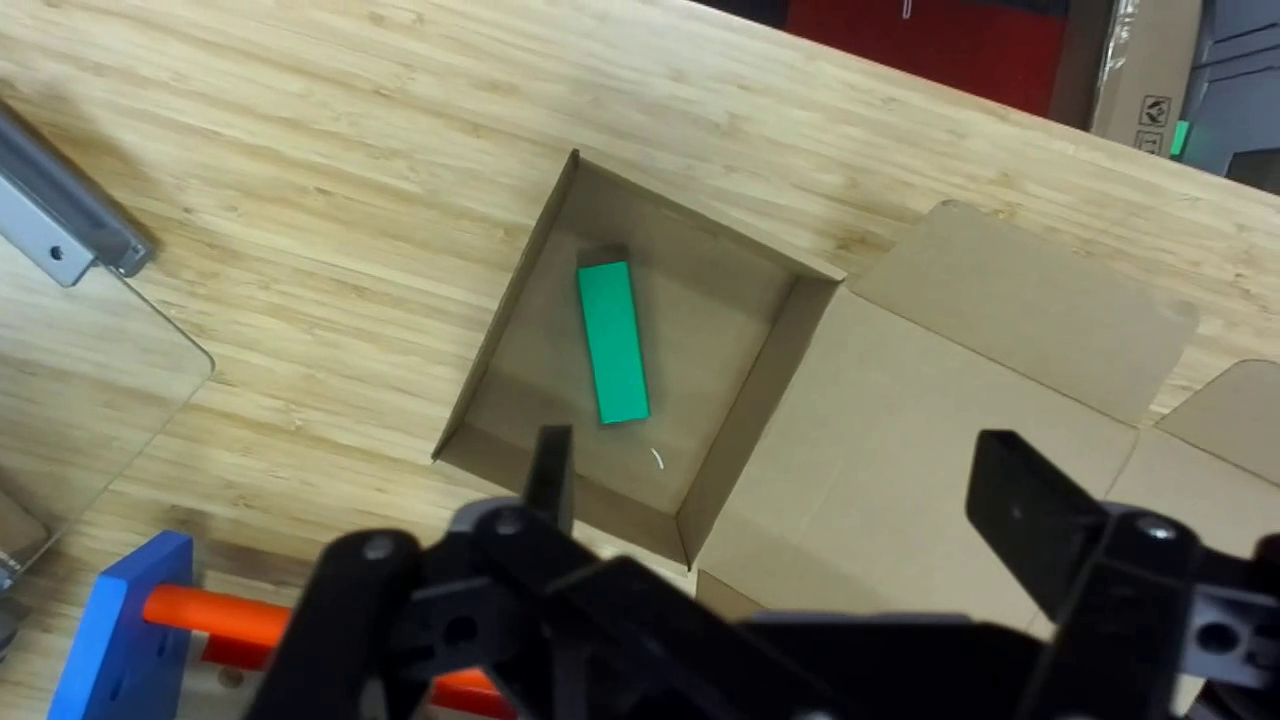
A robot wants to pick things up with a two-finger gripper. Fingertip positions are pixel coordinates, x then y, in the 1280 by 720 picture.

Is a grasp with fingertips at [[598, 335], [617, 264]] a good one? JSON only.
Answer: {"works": false, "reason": "finger_hits_object"}

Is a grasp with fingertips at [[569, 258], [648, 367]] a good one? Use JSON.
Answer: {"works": false, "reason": "finger_hits_object"}

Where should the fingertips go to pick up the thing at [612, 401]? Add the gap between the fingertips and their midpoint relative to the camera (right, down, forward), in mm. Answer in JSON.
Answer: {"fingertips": [[567, 324], [656, 319]], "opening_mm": 51, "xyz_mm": [-17, -24, 424]}

